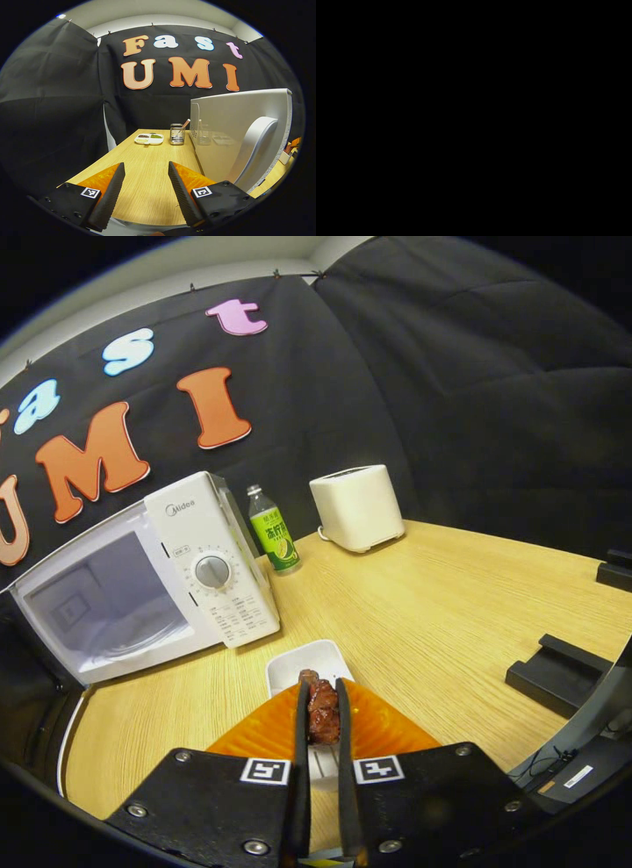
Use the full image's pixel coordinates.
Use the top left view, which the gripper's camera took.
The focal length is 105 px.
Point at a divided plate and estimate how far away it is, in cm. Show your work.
Position in the image: (149, 138)
Edge pixels: (134, 138), (163, 138)
Apparent size = 163 - 134 = 29 px
Actual size ≈ 17.0 cm
Distance from the camera = focal length × actual size / apparent size = 105 × 17.0 / 29 = 61.6 cm
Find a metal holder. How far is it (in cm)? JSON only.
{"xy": [177, 134], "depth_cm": 53.4}
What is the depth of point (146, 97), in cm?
88.2
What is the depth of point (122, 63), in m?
0.845
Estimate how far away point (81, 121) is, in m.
0.685
